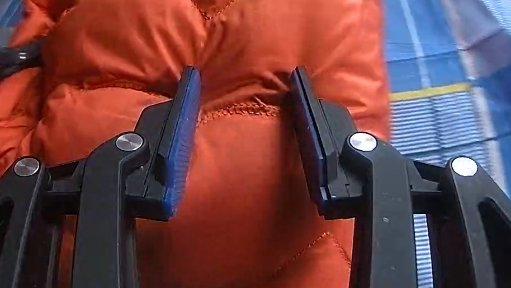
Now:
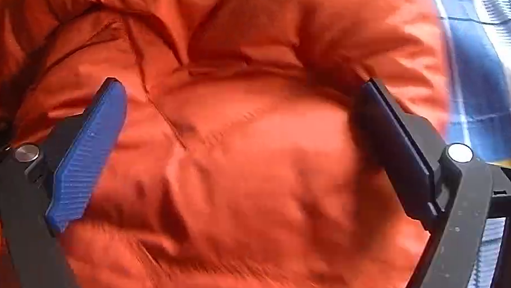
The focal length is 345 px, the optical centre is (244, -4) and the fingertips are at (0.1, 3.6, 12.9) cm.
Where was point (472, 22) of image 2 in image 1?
out of view
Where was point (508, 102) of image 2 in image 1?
[457, 41]
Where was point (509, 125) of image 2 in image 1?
[459, 59]
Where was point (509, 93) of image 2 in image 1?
[456, 35]
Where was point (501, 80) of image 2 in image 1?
[449, 26]
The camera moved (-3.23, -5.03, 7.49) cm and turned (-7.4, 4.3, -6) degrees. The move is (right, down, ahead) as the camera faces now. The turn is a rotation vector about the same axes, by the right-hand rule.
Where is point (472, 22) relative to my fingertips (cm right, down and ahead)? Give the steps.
Match in image 1: out of view, so can't triangulate
Depth by eye ≈ 22.0 cm
Right of the camera ≈ 17.4 cm
Down from the camera ≈ 2.0 cm
Offset = (right, down, depth) − fingertips = (17.4, 2.0, 22.0) − (0.1, 3.6, 12.9) = (17.3, -1.6, 9.1) cm
Is that point where the fingertips would close? no
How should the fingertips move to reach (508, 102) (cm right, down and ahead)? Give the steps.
Match in image 1: (457, 41)
Lens distortion: too large to triangulate
Depth by eye ≈ 17.3 cm
Right of the camera ≈ 17.7 cm
Down from the camera ≈ 7.1 cm
Offset = (right, down, depth) − fingertips = (17.7, 7.1, 17.3) − (0.1, 3.6, 12.9) = (17.6, 3.5, 4.4) cm
Is that point where the fingertips would close? no
